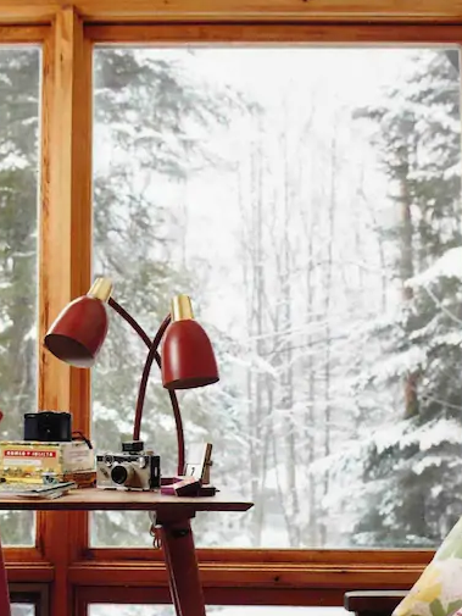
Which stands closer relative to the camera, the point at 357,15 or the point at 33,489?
the point at 33,489

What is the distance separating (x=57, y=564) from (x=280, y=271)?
100cm

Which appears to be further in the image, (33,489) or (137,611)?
(137,611)

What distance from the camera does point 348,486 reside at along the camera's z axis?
9.26ft

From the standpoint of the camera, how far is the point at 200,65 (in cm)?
299

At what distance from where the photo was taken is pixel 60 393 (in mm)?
2763

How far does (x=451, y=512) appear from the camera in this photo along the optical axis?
2.81 metres

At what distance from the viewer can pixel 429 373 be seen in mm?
2883

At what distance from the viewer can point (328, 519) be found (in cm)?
281

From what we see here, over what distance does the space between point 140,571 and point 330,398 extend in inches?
27.5

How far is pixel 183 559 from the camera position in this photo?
2099 mm

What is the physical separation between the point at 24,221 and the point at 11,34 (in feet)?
1.69

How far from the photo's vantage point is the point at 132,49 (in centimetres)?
299

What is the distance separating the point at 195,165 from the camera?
2.94 m

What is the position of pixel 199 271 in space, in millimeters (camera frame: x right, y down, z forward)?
(-88, -100, 2909)

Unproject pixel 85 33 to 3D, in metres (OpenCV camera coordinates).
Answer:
(-0.40, -0.76, 2.97)

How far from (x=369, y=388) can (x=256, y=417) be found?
32 cm

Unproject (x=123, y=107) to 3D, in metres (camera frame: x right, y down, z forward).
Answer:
(-0.30, -0.55, 2.96)

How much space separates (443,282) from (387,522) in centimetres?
68

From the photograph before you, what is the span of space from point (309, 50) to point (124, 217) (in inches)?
27.5

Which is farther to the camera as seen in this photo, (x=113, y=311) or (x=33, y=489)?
(x=113, y=311)
